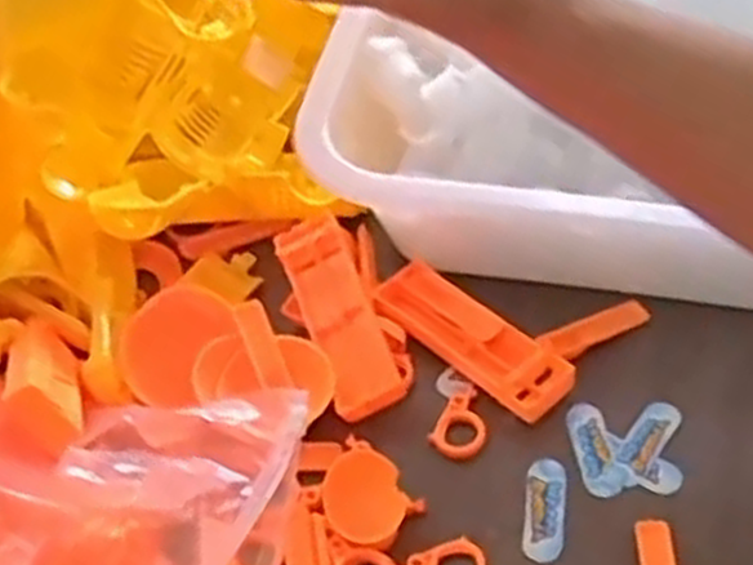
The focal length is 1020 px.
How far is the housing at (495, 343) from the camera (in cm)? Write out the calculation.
Edge pixels: (382, 282), (637, 328)
True span ≈ 13.0 cm
Span in pixels = √((637 - 382)² + (328 - 282)²) = 259 px
Depth = focal length · true span / span in pixels = 1020 · 13.0 / 259 = 51.2 cm
